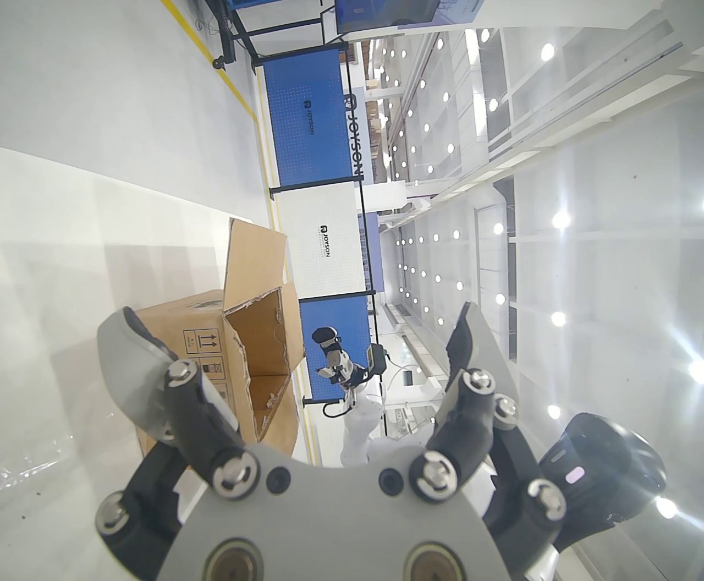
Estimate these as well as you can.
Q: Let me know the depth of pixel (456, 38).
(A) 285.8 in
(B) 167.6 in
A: B
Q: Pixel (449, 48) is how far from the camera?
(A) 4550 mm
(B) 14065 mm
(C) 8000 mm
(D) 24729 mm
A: A
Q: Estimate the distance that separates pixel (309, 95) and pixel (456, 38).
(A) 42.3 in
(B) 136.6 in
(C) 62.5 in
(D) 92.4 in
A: B
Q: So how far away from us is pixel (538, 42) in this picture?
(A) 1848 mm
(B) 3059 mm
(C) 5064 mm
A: B
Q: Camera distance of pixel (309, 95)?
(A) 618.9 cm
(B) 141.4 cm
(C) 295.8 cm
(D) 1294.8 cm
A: C
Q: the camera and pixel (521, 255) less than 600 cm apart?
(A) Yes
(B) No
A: A
